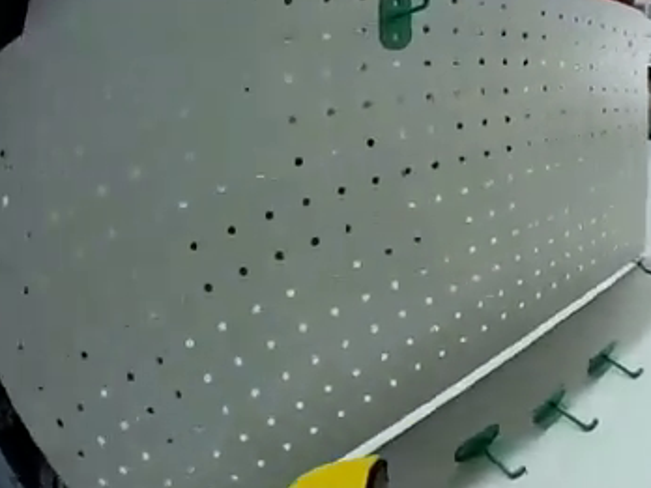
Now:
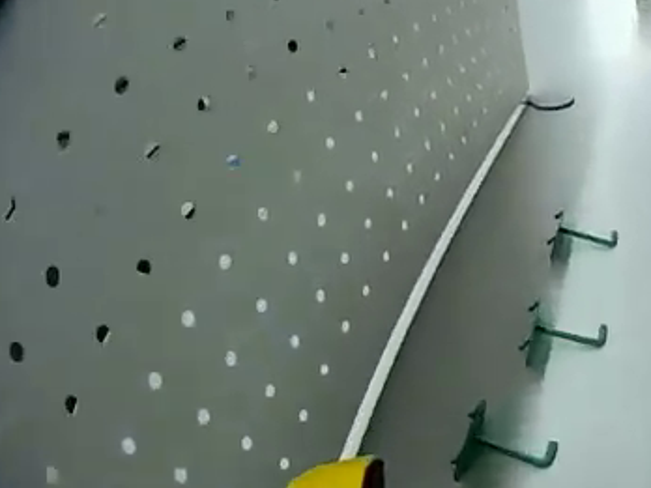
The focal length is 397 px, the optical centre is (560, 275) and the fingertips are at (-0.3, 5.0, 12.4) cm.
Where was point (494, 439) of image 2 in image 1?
[492, 452]
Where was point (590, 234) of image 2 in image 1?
[622, 366]
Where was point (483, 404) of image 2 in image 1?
[496, 427]
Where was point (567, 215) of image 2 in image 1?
[616, 348]
